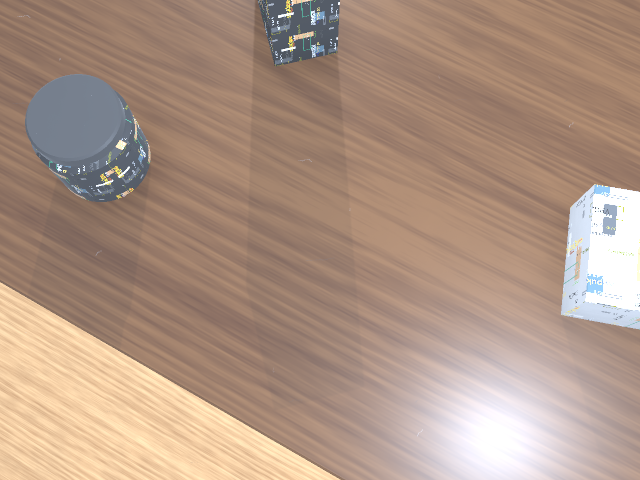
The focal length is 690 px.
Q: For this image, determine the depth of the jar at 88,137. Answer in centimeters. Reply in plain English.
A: Measured from the camera, the jar at 88,137 is 56 centimeters away.
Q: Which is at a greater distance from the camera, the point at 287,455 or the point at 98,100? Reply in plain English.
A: Out of the point at 287,455 and the point at 98,100, the one further from the camera is the point at 287,455.
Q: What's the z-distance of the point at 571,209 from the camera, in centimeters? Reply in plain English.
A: The distance from the camera to the point at 571,209 is 64 centimeters.
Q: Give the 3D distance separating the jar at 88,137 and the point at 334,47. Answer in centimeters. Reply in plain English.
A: As the crow flies, the jar at 88,137 to the point at 334,47 is 26 centimeters.
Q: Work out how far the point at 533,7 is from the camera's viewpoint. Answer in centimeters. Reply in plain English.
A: The camera sees the point at 533,7 at a depth of 71 centimeters.
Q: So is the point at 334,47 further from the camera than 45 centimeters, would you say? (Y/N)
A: Y
